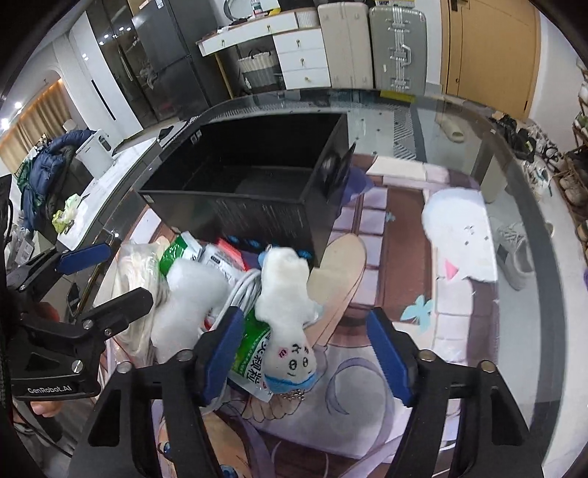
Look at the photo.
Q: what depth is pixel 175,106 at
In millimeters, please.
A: That's 1621 mm.
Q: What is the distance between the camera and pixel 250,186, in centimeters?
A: Somewhere near 24.4 cm.
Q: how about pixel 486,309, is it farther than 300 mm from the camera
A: no
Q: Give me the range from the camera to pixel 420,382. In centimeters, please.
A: It's roughly 6.2 cm from the lens.
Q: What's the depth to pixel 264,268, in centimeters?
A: Maybe 13.0 cm.
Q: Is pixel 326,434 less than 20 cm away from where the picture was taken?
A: yes
